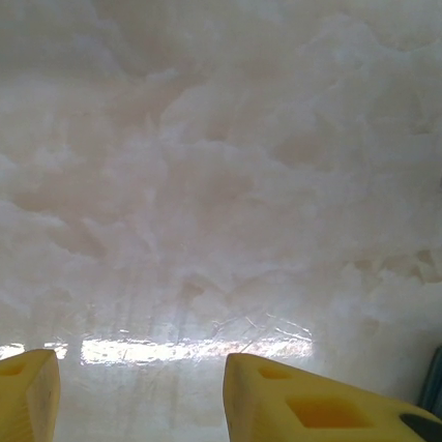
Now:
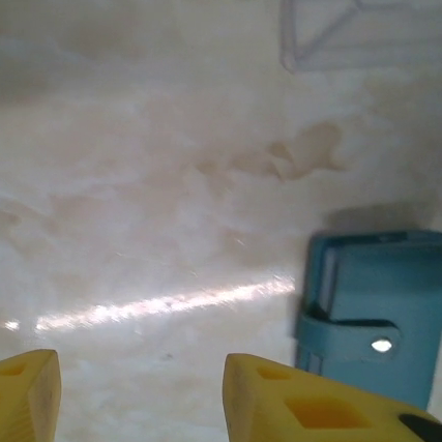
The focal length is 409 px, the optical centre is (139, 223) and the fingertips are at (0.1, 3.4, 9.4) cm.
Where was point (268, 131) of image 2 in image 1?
[419, 240]
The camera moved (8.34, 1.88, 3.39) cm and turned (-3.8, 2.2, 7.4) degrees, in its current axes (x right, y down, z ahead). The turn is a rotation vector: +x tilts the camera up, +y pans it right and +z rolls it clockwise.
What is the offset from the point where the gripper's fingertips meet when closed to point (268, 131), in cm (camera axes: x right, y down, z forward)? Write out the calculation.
Same point in image 1: (419, 240)
Lens distortion: small
Without the rotation = (419, 240) rotated by (3.8, -2.2, -7.4) degrees = (395, 178)
Disparity in x = 395 - 268 = 127 px
Pixels from centre = 395 - 139 = 256 px
Depth = (focal length × move right - pixels from centre × move ahead) / disparity = (409 × 8.34 - 256 × 3.39) / 127 = (3411.06 - 867.84) / 127 = 2543.22 / 127 = 20.0 cm
Right of the camera = (x - centre x) × depth / focal length = (268 - 139) × 20.0 / 409 = 6.3 cm
Down from the camera = (y - centre y) × depth / focal length = (131 - 223) × 20.0 / 409 = -4.5 cm
Offset = (right, down, depth) - fingertips = (6.3, -4.5, 20.0) - (0.1, 3.4, 9.4) = (6.2, -7.9, 10.6) cm
Between the fingers? no
